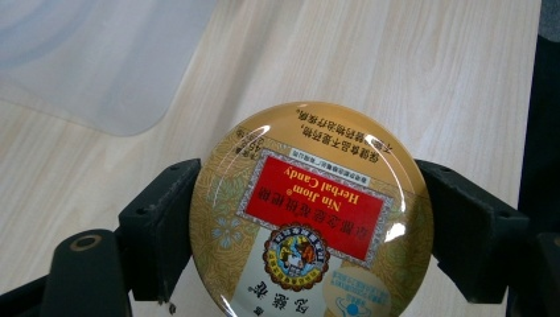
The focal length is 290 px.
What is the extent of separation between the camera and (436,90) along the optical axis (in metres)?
0.192

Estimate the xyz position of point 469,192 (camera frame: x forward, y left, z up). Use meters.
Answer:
(0.075, -0.050, -0.009)

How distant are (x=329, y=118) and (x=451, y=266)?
0.173 feet

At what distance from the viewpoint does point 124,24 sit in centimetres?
20.6

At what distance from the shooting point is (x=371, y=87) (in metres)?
0.193

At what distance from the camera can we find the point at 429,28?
205mm

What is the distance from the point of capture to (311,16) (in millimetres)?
208

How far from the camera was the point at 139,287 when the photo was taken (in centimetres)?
6.9

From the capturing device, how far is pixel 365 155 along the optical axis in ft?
0.260

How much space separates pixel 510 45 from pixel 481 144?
0.262 ft

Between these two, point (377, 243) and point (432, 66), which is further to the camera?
point (432, 66)

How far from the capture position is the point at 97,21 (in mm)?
207

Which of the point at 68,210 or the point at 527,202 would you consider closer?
the point at 68,210

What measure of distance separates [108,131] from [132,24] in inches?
3.23

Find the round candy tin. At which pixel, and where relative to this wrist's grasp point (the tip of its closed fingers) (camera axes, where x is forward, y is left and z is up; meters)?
(311, 214), offset (-0.036, 0.001, -0.008)

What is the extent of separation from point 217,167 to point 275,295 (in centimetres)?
3.8

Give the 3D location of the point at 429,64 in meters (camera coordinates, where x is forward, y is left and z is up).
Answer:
(0.197, -0.104, 0.066)

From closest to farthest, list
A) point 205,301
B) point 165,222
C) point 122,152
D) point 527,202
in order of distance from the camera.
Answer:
point 165,222
point 205,301
point 122,152
point 527,202
